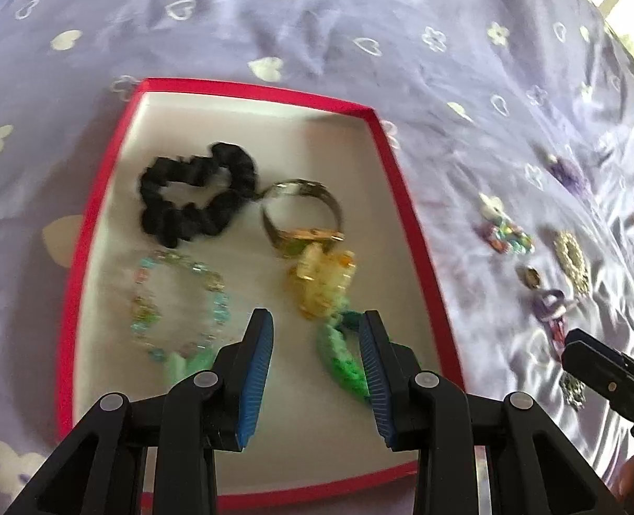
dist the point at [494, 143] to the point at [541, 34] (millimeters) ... 302
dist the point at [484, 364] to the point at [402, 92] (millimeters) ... 302
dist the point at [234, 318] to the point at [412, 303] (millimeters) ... 114
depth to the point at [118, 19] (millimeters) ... 245
